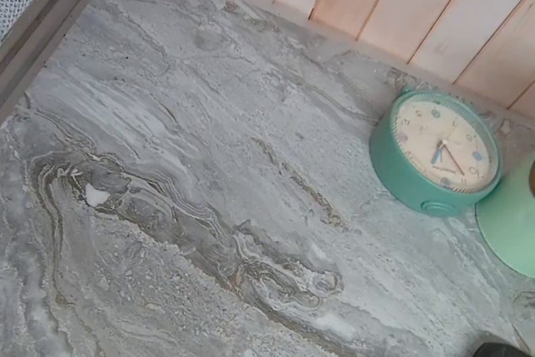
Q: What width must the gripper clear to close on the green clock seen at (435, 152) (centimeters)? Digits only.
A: 11.4
